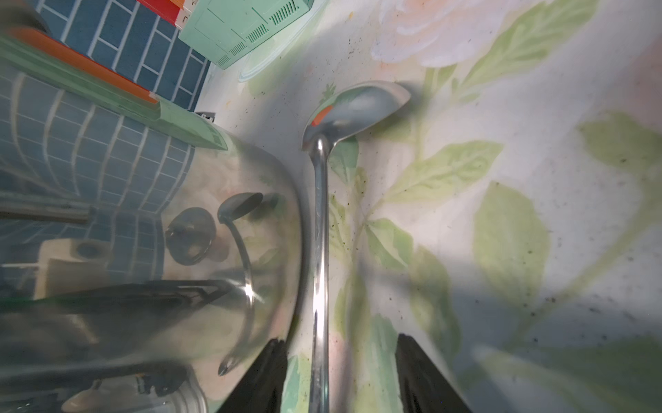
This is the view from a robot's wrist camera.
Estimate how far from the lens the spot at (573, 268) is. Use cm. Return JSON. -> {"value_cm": 8.3}
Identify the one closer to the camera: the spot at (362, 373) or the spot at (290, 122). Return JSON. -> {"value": "spot at (362, 373)"}
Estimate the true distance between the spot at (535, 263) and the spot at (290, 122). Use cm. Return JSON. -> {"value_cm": 23.0}
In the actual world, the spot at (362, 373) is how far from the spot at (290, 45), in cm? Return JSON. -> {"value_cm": 34.6}
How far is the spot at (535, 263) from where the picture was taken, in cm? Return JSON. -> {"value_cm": 9.0}
